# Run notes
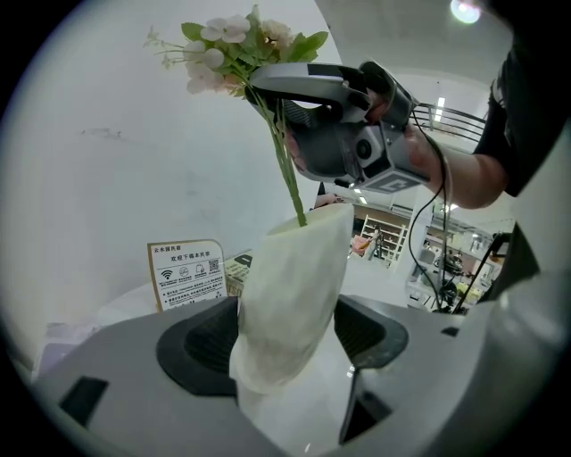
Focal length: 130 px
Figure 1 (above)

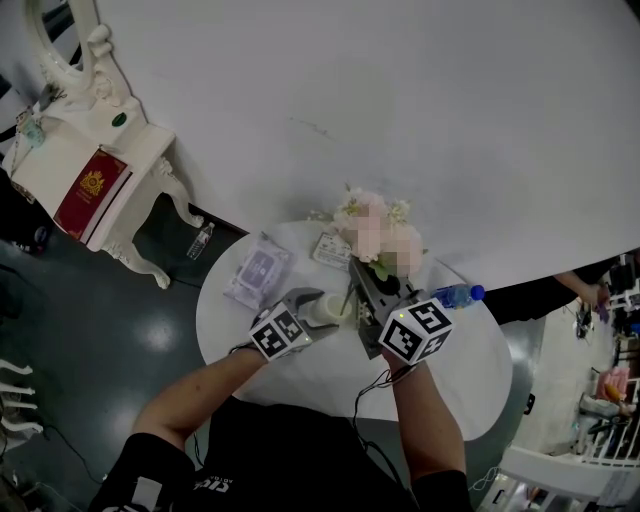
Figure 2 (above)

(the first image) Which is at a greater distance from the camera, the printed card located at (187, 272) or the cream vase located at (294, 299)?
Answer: printed card
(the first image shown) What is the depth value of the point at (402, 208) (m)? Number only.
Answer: 3.909
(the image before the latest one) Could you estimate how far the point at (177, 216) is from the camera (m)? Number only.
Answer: 0.254
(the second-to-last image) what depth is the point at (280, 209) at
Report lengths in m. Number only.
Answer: 0.532
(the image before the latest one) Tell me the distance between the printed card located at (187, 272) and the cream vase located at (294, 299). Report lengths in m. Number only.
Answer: 0.180
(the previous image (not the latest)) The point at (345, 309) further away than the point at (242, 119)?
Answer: no
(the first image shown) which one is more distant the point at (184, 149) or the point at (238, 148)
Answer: point at (238, 148)
